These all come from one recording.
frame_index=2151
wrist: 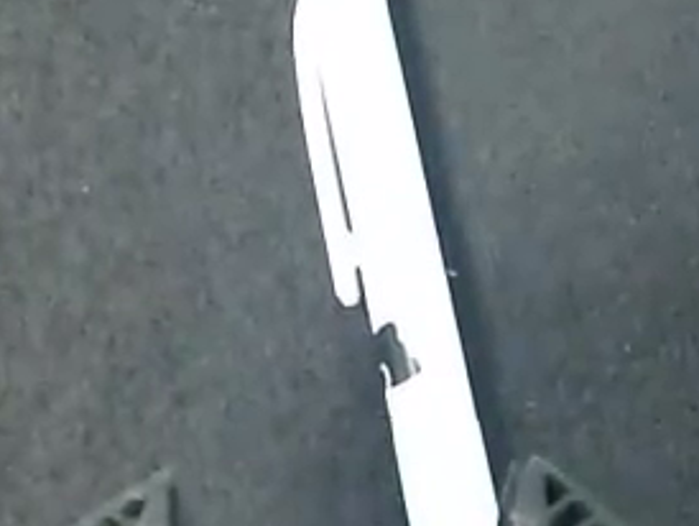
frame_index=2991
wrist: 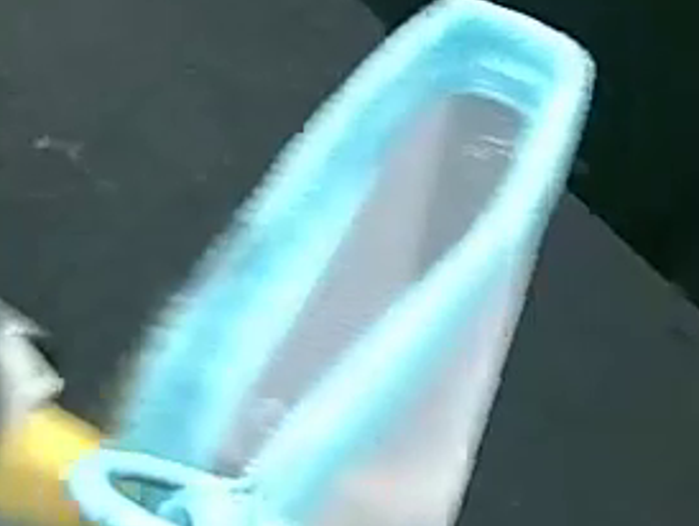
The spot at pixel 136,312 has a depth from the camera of 40.4 cm.
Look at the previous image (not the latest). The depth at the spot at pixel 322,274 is 16.1 cm.
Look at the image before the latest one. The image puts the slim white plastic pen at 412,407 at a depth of 15.3 cm.
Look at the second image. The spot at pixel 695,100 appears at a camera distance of 68.6 cm.
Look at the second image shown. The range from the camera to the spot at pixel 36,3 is 49.5 cm.
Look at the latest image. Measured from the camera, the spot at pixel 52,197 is 42.7 cm away.
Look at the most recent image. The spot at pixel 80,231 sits 42.0 cm from the camera.
